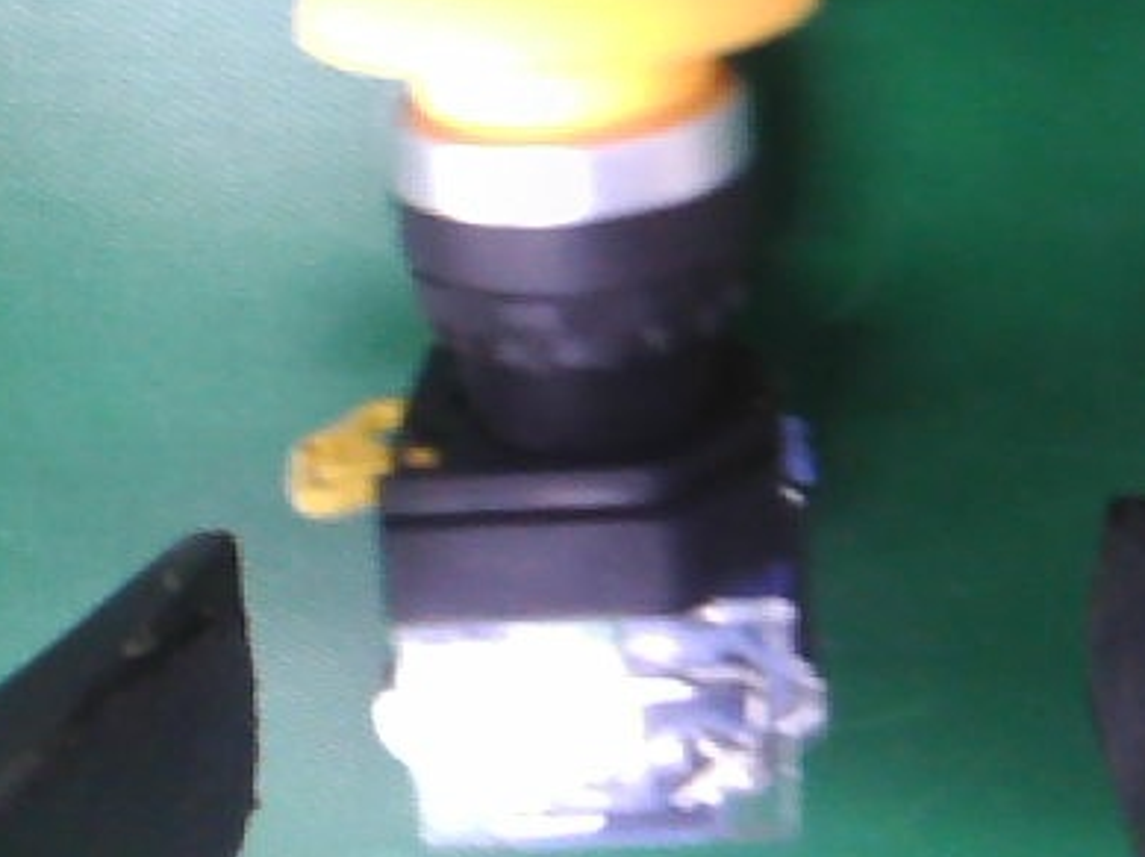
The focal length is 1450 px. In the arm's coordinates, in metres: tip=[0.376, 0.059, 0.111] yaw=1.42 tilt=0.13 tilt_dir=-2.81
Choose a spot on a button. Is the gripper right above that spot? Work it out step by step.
Button: at (584, 360)
Going straight down, the gripper lands at: (698, 605)
Offset right in the picture ≈ -0.009 m
Offset up in the picture ≈ 0.020 m
Picture right, in the arm's axes = (cos(yaw), sin(yaw)) = (cos(1.42), sin(1.42)) = (0.150, 0.989)
Picture up, in the arm's axes = (-sin(yaw), cos(yaw)) = (-0.989, 0.150)
Move = offset right * picture right + offset up * picture up = -0.009 * (0.150, 0.989) + 0.020 * (-0.989, 0.150) = (-0.021, -0.006) m
Goal = tip + move = (0.376, 0.059) + (-0.021, -0.006) = (0.355, 0.053) m
Distance to move = sqrt((-0.021)^2 + (-0.006)^2) = 0.022 m
Lined up (within 0.02 m)? 0.022 >= 0.02, so no
